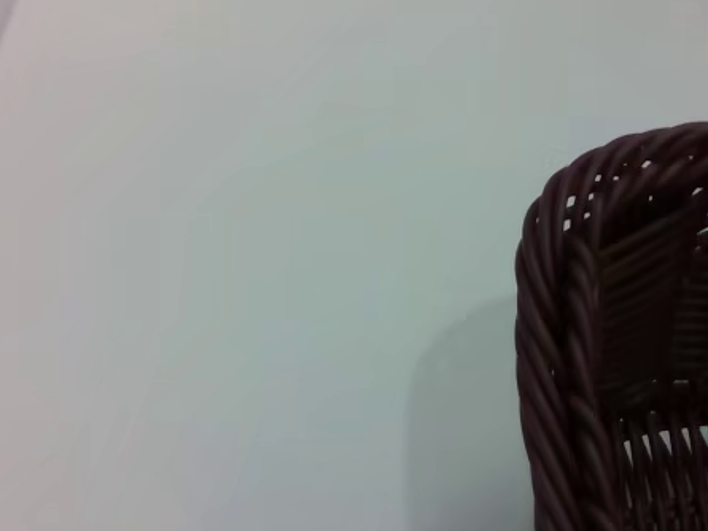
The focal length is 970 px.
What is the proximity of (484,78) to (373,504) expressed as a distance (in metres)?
0.181

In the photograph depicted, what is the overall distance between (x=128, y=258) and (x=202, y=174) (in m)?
0.046

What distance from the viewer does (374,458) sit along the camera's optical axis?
0.331 m

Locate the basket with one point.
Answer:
(699, 439)

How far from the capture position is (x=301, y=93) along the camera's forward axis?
1.327 feet

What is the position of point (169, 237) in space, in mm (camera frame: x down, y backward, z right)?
(-11, -378, -72)

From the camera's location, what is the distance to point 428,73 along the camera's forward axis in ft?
1.324

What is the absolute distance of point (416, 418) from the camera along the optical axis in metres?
0.336

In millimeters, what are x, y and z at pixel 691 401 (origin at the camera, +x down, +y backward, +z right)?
(46, -325, 113)

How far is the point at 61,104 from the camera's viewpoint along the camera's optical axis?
0.415 meters

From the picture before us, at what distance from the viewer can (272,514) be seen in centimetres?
32.5

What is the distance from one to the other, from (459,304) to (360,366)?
43 millimetres

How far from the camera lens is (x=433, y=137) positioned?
389 millimetres

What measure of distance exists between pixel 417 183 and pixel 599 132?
0.074 m

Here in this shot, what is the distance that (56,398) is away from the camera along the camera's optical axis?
1.154 feet
